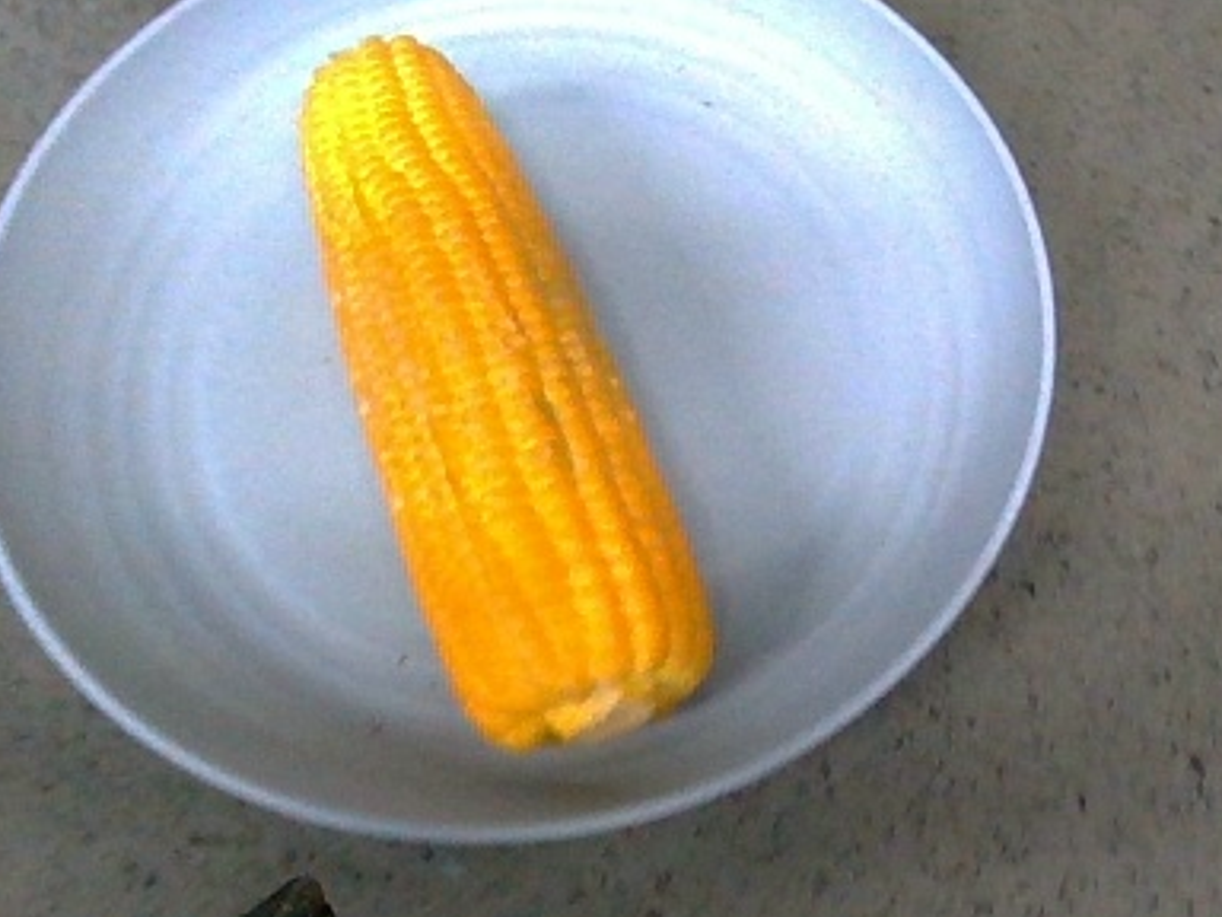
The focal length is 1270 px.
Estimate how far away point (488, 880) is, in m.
0.249
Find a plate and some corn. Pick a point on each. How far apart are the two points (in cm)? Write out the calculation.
Plate: at (787, 202), depth ≈ 29.7 cm
Corn: at (545, 552), depth ≈ 22.4 cm
Offset across the image ≈ 9.7 cm
Depth offset = 29.7 - 22.4 = 7.3 cm
Straight-line distance = √(offset across the image² + depth offset²) = √(9.7² + 7.3²) = 12.1 cm
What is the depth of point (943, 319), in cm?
27.9
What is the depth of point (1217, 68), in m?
0.327
